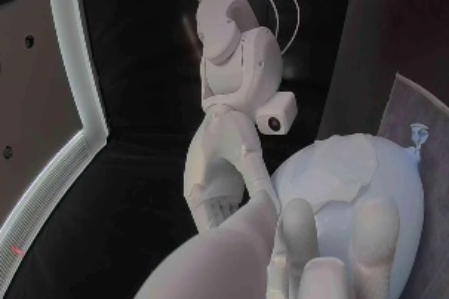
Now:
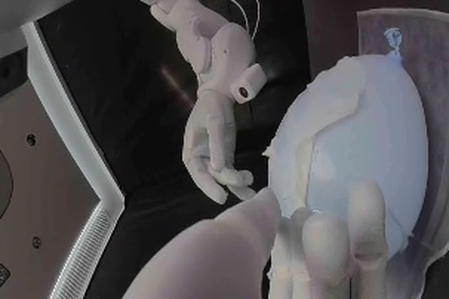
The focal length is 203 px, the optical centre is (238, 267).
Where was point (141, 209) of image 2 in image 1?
[122, 152]
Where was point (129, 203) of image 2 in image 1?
[112, 141]
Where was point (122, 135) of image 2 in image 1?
[122, 69]
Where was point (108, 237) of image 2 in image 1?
[82, 168]
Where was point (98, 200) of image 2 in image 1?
[81, 127]
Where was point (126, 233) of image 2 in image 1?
[101, 171]
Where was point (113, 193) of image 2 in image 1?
[98, 124]
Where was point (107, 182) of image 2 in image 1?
[94, 111]
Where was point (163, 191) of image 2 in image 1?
[149, 142]
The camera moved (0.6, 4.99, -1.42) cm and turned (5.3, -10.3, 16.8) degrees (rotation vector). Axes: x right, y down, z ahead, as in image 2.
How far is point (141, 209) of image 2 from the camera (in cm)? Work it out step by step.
Match in image 1: (122, 152)
Lens distortion: too large to triangulate
Depth ~ 152.4 cm
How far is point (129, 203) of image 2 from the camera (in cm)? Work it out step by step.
Match in image 1: (112, 141)
Lens distortion: too large to triangulate
Depth ~ 167.3 cm
